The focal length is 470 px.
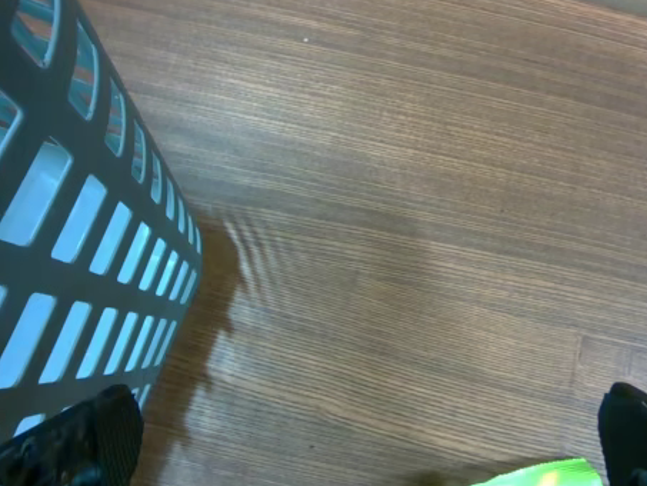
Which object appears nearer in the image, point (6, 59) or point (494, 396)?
point (6, 59)

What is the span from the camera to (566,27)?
1.218ft

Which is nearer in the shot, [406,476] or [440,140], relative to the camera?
[406,476]

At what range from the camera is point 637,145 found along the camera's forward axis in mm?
341

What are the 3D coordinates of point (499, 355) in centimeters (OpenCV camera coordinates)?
(12.1, 7.7, 30.6)

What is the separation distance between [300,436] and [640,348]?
242 millimetres

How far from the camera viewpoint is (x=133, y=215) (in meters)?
0.19

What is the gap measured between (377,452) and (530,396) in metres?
0.11

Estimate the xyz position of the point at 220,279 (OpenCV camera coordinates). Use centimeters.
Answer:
(-7.0, 2.5, 33.1)

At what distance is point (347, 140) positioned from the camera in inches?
13.92

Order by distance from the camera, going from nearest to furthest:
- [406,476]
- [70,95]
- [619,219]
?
[70,95] < [406,476] < [619,219]

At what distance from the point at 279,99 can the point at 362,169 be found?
0.09 m

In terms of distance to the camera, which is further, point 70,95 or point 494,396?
point 494,396

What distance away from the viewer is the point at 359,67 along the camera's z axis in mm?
369

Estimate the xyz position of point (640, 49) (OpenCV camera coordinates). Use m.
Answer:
(0.268, -0.164, 0.363)

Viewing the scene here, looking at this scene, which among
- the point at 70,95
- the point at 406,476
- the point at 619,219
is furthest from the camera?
the point at 619,219

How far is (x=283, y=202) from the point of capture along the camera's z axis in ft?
1.13

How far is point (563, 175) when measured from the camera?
13.28 inches

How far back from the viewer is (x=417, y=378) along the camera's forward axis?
1.004 feet

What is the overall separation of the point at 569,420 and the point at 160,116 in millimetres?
366

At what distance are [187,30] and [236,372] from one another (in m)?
0.27

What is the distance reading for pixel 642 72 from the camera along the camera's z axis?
35.7 centimetres

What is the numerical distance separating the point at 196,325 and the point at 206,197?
0.299ft
